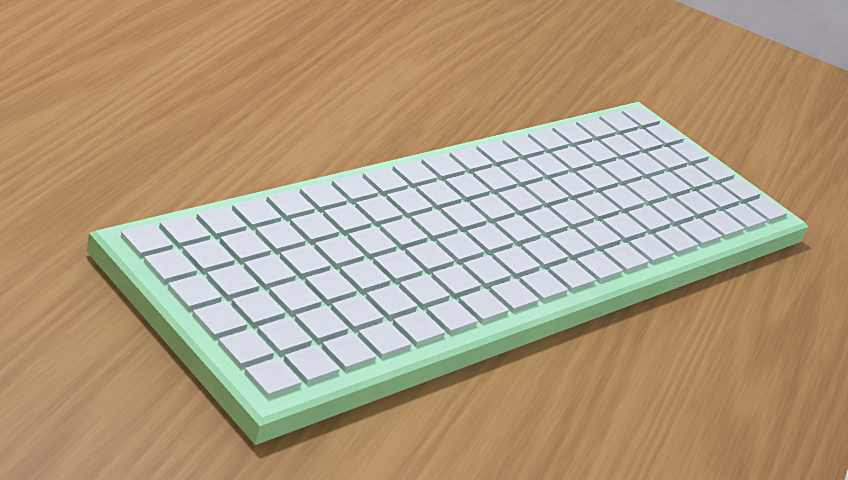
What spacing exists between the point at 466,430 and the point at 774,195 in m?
0.31

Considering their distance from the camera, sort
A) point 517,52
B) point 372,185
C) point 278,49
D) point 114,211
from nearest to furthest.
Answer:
point 114,211 → point 372,185 → point 278,49 → point 517,52

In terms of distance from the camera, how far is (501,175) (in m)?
0.72

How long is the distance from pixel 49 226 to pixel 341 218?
130 mm

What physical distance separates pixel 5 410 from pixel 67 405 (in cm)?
2.3

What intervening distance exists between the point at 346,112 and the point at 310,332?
21.2 cm

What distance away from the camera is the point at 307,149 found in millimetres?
731

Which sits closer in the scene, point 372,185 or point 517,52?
point 372,185

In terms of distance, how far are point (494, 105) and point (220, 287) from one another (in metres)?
0.27

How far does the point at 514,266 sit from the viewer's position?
2.165ft

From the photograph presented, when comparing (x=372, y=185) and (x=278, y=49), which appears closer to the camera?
(x=372, y=185)

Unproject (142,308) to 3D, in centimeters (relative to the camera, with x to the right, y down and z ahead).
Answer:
(-11.6, 2.8, 59.1)

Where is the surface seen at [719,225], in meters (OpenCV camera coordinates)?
(0.151, -0.007, 0.735)

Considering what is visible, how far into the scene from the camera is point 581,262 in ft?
2.22

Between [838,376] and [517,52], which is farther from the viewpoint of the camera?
[517,52]

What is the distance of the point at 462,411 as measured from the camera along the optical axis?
1.952 ft

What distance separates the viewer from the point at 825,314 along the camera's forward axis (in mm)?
723

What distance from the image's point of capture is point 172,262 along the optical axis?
0.60 metres

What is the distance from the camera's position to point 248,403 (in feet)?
1.79

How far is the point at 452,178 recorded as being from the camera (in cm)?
70.9

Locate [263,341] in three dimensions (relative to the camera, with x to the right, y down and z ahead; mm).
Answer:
(-64, 41, 574)

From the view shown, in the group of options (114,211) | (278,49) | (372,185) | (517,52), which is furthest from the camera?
(517,52)

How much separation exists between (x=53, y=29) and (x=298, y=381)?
30.6 centimetres
